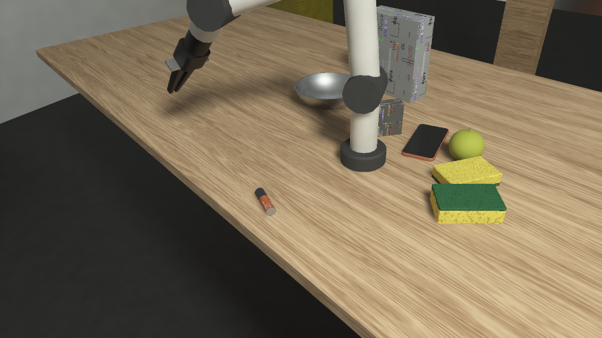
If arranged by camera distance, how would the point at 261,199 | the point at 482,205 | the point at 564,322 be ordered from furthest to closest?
the point at 261,199 → the point at 482,205 → the point at 564,322

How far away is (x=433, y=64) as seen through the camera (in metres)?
1.337

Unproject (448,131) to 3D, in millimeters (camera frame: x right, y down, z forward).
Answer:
(329, -85, 975)

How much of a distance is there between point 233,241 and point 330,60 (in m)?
0.866

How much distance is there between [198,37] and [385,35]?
516mm

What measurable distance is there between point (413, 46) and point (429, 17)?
0.242ft

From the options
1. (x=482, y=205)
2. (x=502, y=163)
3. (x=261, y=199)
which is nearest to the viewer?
(x=482, y=205)

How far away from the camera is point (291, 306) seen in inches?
60.55

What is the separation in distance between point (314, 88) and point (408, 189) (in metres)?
0.475

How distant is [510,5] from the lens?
6.980 feet

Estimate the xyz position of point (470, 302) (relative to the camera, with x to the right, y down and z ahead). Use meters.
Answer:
(0.231, 0.182, 0.595)

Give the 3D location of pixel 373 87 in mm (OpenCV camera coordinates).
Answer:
(127, -143, 768)

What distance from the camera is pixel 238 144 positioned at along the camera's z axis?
3.219 feet

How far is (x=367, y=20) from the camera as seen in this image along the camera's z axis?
72.5 centimetres

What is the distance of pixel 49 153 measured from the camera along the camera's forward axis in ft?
8.267

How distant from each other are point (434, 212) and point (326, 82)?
1.841 feet

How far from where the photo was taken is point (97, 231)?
192.2 cm

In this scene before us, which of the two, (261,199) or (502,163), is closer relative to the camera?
(261,199)

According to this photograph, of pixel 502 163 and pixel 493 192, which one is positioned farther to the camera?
pixel 502 163

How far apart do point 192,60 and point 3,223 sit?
5.595 feet

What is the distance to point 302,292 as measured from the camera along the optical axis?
158.8 cm

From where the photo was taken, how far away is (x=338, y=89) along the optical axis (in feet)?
3.862
